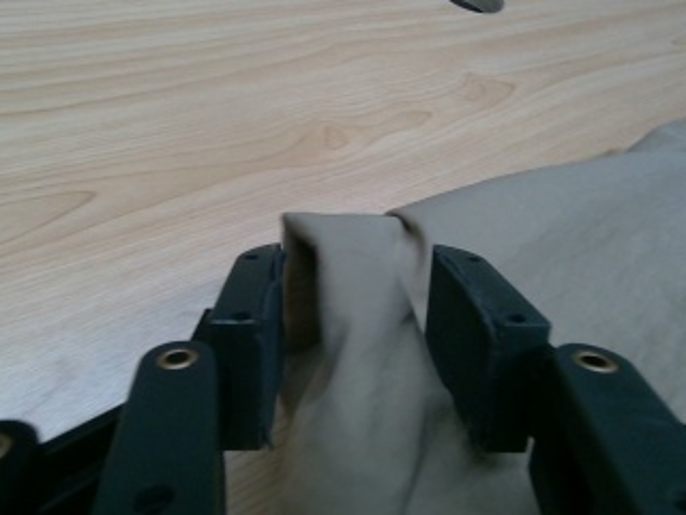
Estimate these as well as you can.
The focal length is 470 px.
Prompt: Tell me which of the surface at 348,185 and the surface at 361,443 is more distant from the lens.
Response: the surface at 348,185

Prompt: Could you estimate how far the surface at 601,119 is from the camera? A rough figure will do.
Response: about 28 centimeters

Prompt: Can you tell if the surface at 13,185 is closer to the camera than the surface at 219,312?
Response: no

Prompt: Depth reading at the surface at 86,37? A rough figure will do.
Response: about 21 centimeters

